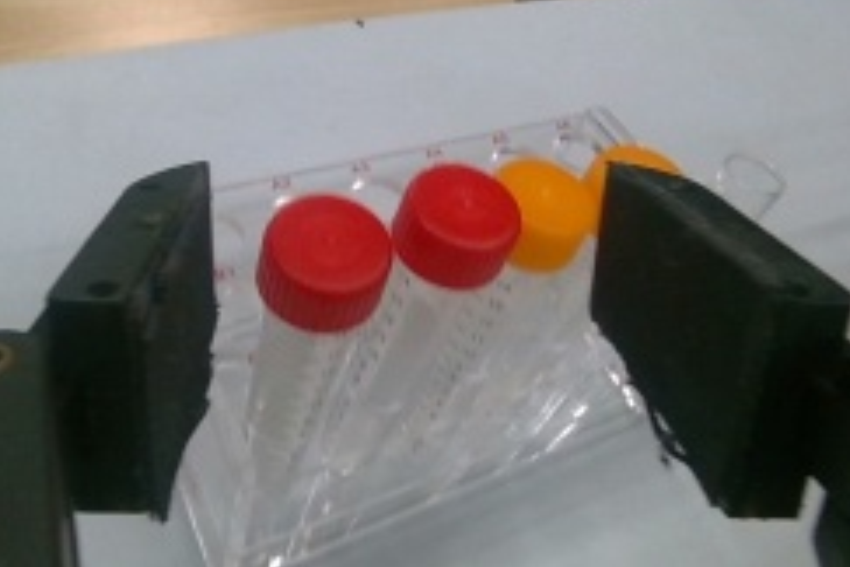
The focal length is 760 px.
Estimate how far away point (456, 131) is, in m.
0.343
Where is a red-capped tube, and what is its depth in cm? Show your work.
Location: (320, 299)
Edges: (311, 331), (338, 198)
Apparent size = √((338 - 311)² + (331 - 198)²) = 136 px
True size ≈ 2.2 cm
Depth = focal length × true size / apparent size = 760 × 2.2 / 136 = 12.3 cm
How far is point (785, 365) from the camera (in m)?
0.070
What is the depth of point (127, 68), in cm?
33.6
